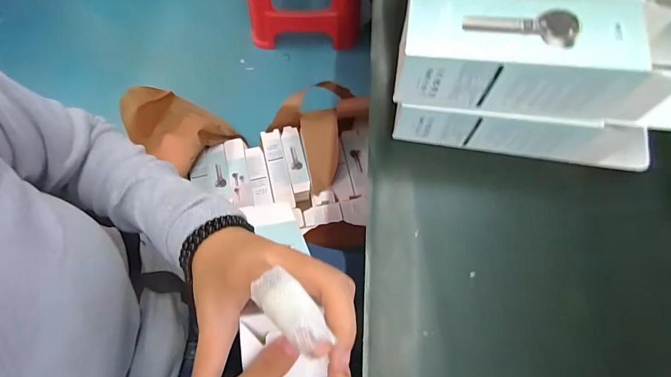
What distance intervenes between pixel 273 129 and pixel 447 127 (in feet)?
2.823

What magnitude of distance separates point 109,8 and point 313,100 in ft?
4.490

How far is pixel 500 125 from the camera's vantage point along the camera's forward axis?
0.338 meters

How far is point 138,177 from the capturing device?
0.914 ft

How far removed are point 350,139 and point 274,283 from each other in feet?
3.311

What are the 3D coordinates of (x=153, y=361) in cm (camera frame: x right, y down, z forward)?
(-18.4, 17.5, 34.2)

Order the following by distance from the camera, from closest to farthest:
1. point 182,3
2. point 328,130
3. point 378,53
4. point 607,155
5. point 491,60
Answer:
point 491,60 < point 607,155 < point 378,53 < point 328,130 < point 182,3

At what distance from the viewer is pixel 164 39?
189.6 centimetres

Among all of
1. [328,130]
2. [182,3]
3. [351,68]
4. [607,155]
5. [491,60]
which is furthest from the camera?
[182,3]

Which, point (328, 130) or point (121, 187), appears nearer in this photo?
point (121, 187)

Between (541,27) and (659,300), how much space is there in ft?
0.881

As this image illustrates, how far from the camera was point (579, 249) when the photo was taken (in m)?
0.373

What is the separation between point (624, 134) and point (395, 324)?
25.0cm

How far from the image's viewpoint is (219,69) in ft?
6.579

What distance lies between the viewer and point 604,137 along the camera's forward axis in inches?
13.20

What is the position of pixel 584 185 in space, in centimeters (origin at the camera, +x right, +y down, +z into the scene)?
(23.2, -0.2, 36.6)

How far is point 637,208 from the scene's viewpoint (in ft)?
1.178

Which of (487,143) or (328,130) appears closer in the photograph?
(487,143)

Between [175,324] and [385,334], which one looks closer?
[385,334]

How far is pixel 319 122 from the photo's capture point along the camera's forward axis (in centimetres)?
110.5

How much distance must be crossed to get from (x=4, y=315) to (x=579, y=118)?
0.410m

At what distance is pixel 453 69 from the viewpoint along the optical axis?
0.283 meters

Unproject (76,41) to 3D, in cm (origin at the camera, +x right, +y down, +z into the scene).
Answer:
(-133.0, -75.1, 178.0)
